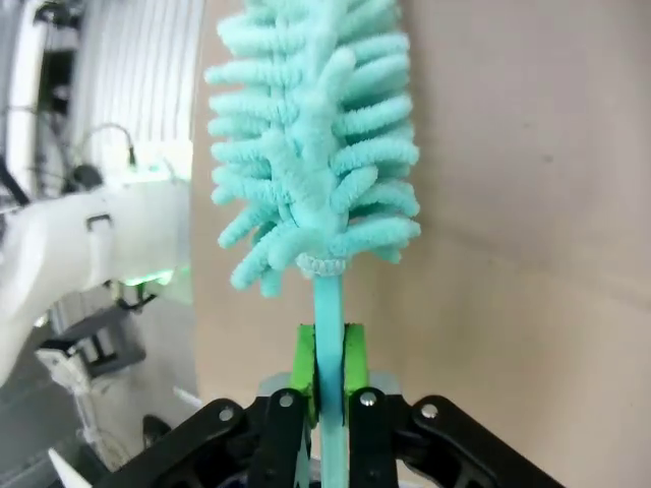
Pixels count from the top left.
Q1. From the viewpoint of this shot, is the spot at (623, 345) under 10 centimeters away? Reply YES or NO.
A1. NO

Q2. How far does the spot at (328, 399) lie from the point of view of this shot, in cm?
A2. Roughly 12.7 centimeters from the viewpoint.

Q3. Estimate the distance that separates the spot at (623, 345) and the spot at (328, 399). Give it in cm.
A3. Approximately 24.0 centimeters.

